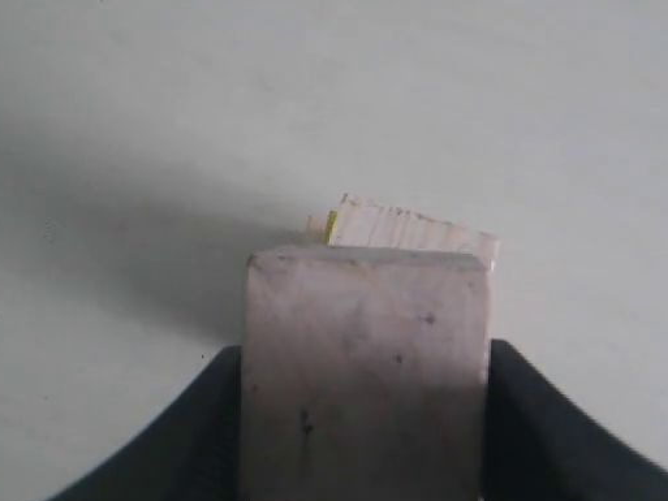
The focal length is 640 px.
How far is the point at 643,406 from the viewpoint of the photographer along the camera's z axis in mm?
369

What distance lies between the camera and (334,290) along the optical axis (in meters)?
0.100

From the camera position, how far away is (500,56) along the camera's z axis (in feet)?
1.295

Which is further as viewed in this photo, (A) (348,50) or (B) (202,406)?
(A) (348,50)

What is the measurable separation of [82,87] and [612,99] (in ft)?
1.076

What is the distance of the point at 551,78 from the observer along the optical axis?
39.2 cm

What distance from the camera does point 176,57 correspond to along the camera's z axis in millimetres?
400

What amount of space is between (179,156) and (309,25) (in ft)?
0.382

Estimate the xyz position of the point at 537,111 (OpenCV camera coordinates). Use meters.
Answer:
(0.126, -0.086, 0.390)

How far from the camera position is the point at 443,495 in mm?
72

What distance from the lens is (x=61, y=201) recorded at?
392 mm

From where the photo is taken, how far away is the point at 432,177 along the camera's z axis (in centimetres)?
38.7

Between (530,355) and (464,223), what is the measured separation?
0.086m

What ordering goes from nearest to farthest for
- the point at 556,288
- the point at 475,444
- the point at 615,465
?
1. the point at 615,465
2. the point at 475,444
3. the point at 556,288

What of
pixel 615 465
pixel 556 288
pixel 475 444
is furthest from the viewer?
pixel 556 288

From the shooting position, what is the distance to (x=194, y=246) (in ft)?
1.268

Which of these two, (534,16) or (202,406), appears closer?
(202,406)

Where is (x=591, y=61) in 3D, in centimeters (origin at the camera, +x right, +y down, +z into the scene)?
(16.1, -11.8, 39.3)

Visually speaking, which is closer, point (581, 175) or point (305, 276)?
point (305, 276)

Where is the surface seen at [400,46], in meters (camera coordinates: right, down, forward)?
(0.042, -0.129, 0.398)

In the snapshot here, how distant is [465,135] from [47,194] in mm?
255

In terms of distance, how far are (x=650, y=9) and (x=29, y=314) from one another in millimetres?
422

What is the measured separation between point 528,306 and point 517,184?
0.242 ft
